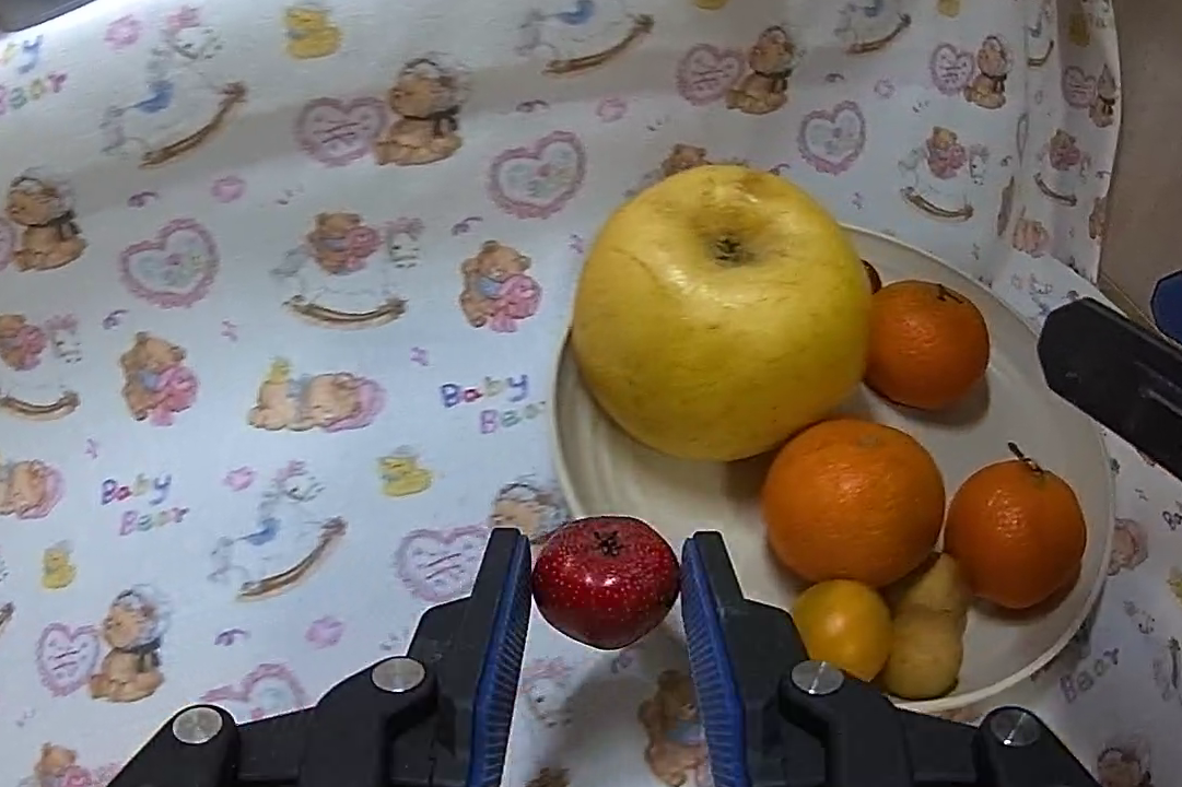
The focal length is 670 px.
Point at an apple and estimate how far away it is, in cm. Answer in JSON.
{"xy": [720, 314], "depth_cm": 16.1}
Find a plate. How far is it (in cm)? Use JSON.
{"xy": [610, 472], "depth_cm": 19.3}
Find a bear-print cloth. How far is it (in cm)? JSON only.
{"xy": [166, 388], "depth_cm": 20.5}
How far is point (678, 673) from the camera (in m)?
0.166
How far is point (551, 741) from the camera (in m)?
0.152
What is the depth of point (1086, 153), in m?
0.296
